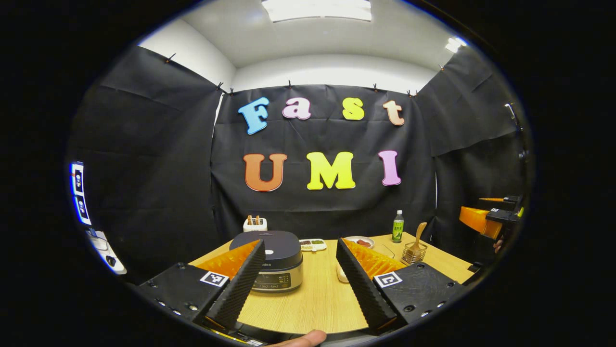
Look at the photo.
What's nearer the camera in this picture, the rice cooker at (275, 263) or the wooden spoon at (419, 232)? Format: JSON
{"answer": "rice cooker"}
Is the green bottle at (397, 226) nearer to the camera than point (402, 205), or the other way round? Format: JSON
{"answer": "green bottle at (397, 226)"}
Report the depth value at the small tray at (313, 244). (Unit: cm) Format: JSON
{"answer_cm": 75.3}
Depth of point (239, 121) from the viewer in cm? Format: JSON
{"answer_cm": 105.5}
Which one's nearer, point (204, 195) or point (342, 289)? Format: JSON
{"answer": "point (342, 289)"}
What's the z-distance of point (391, 81) from the camera in cm? Format: JSON
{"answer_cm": 103.5}
At what distance from the camera does point (282, 163) appear in cm? Format: JSON
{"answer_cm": 101.2}
